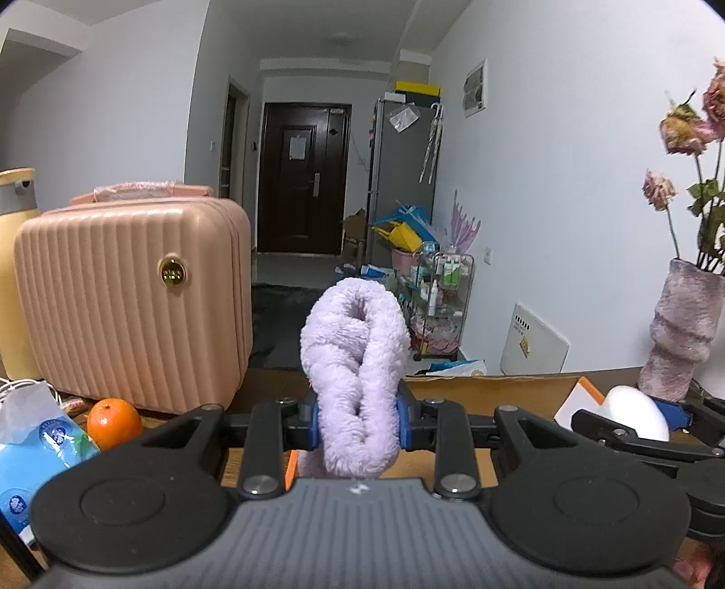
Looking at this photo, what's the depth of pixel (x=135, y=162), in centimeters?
206.4
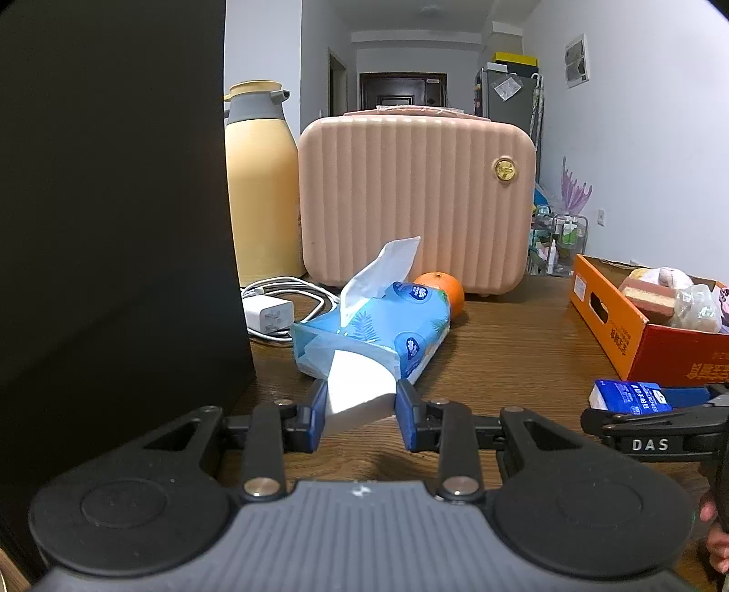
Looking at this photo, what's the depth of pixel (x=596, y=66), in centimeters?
127.1
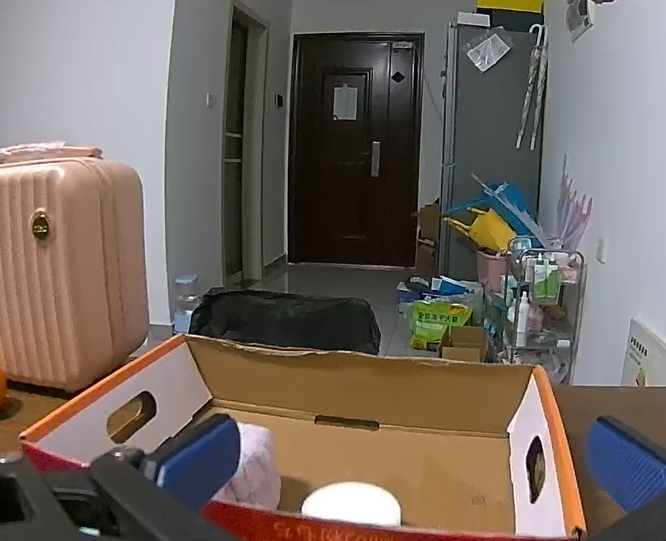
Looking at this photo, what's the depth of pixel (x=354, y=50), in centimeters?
458.3
